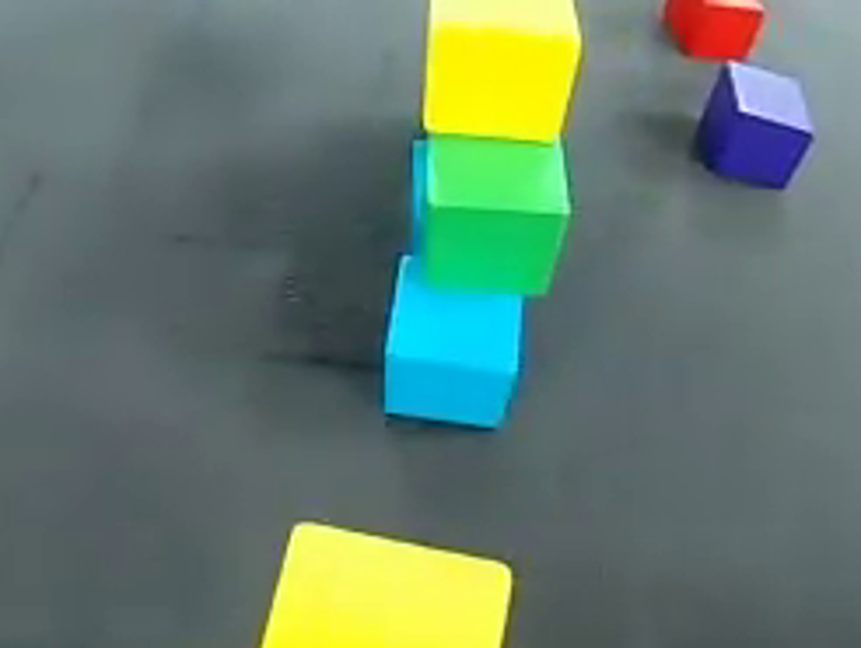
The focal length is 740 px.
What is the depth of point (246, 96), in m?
0.250
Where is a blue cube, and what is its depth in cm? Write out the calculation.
Location: (456, 341)
Edges: (390, 334), (518, 355)
Size in pixels = sqrt((518 - 390)^2 + (355 - 334)^2) = 130 px
Actual size ≈ 3.0 cm
Distance from the camera = focal length * actual size / size in pixels = 740 * 3.0 / 130 = 17.1 cm
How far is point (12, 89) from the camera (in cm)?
26.2
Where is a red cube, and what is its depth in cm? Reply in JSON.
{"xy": [715, 12], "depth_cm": 23.8}
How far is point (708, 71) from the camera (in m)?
0.257
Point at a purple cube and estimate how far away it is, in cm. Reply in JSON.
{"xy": [754, 134], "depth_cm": 21.0}
